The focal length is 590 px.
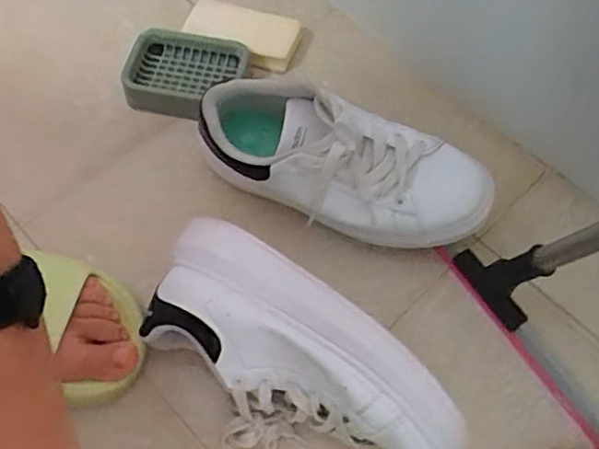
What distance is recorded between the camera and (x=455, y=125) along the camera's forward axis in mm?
658

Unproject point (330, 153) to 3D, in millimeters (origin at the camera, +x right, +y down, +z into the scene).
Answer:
(25, -57, 471)

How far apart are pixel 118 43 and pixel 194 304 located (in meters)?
0.333

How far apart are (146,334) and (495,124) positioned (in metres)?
0.423

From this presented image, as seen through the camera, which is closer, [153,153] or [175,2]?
[153,153]

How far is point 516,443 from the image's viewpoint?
0.465 metres

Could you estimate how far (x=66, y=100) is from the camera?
2.002ft

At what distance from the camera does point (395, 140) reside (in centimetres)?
48.8

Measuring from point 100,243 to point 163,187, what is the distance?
79mm

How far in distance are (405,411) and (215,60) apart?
0.413m

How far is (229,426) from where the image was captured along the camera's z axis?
44.7 centimetres

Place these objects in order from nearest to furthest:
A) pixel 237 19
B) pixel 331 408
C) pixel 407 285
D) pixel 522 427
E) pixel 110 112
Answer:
pixel 331 408 < pixel 522 427 < pixel 407 285 < pixel 110 112 < pixel 237 19

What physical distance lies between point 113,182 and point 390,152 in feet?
0.885

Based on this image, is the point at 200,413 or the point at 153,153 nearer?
the point at 200,413

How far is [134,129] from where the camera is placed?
0.587 metres

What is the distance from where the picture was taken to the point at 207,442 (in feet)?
1.504

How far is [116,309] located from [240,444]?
146 mm

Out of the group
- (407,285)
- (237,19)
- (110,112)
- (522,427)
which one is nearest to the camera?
(522,427)

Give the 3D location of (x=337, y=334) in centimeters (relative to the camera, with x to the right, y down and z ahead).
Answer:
(2.6, 7.5, 40.0)

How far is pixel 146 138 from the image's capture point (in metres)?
0.580

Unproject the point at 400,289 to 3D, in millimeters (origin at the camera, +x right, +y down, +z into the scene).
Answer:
(90, 58, 524)

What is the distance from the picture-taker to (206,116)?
473 mm
